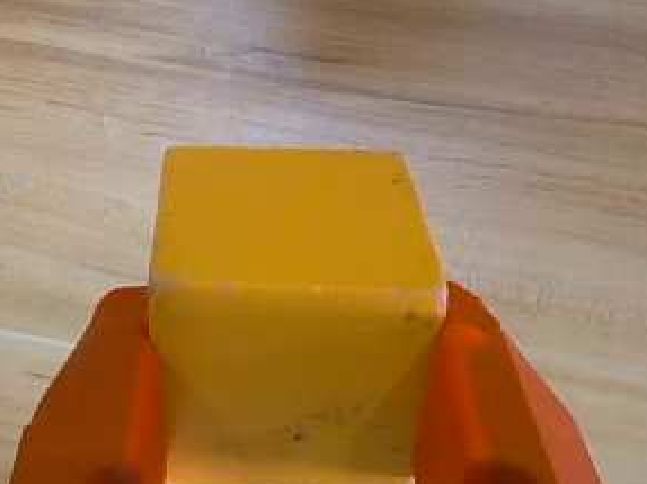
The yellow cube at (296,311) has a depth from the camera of 12.3 cm.
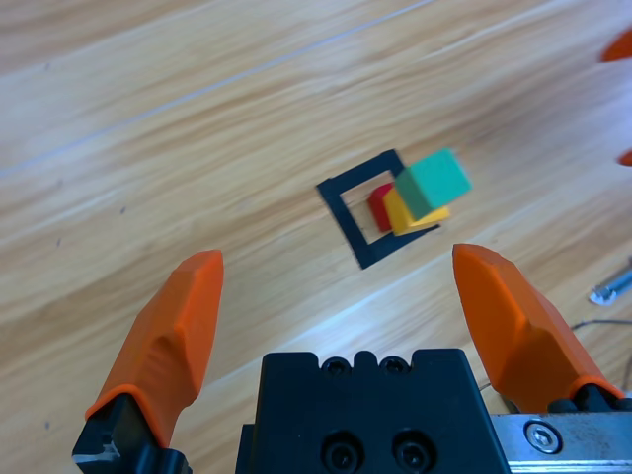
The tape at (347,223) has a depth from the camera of 41.5 cm.
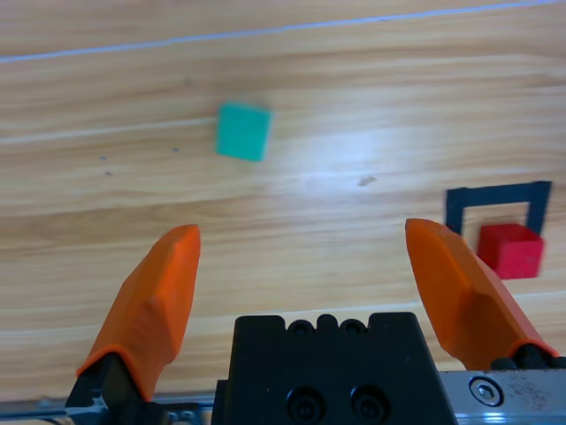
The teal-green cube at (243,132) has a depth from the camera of 27.9 cm.
